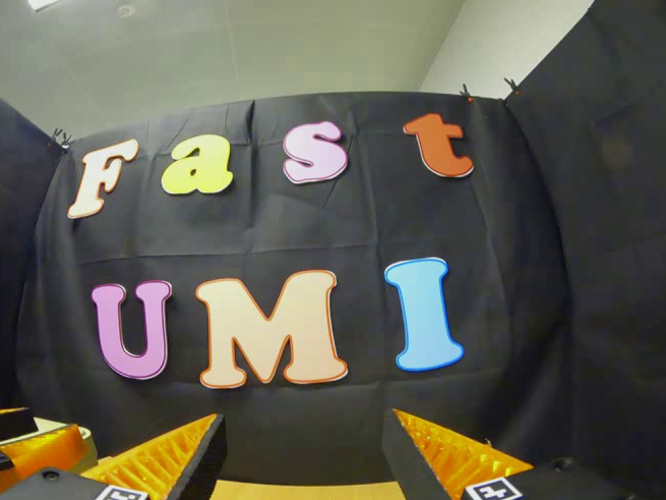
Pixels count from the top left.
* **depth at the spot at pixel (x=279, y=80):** 220.2 cm
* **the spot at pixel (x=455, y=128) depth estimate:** 100.5 cm
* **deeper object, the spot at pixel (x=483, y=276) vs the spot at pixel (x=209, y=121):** the spot at pixel (x=209, y=121)
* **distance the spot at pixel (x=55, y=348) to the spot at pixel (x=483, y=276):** 130.9 cm
